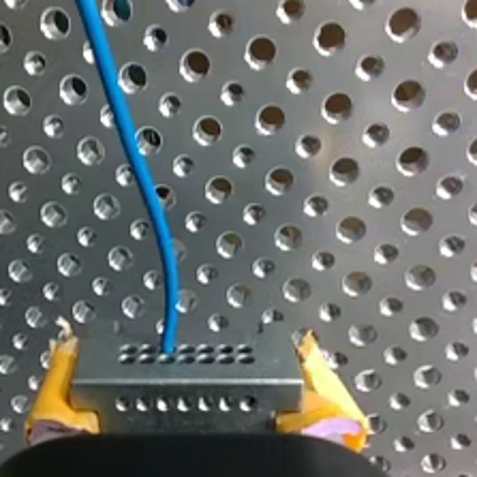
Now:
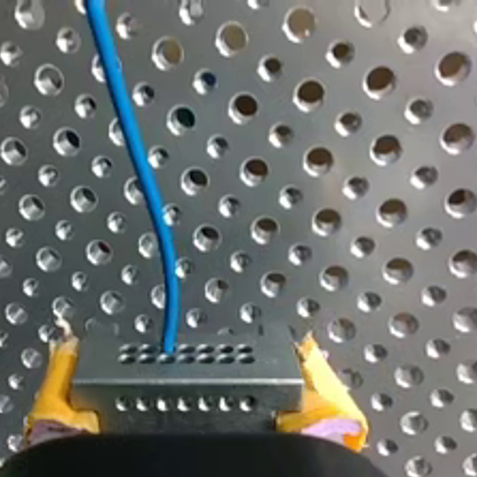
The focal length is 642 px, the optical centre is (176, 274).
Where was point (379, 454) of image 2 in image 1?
hidden
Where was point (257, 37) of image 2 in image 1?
out of view
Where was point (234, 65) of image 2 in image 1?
out of view
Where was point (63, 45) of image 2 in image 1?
out of view
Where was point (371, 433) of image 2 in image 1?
hidden
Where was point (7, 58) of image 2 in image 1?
out of view
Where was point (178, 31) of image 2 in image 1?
out of view
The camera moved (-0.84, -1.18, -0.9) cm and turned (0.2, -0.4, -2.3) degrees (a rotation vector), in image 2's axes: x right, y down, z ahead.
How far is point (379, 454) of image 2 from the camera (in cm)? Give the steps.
Same point in image 1: hidden, so can't triangulate
Depth ≈ 24.2 cm
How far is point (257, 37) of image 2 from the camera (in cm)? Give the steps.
Same point in image 1: out of view, so can't triangulate
Depth ≈ 19.0 cm
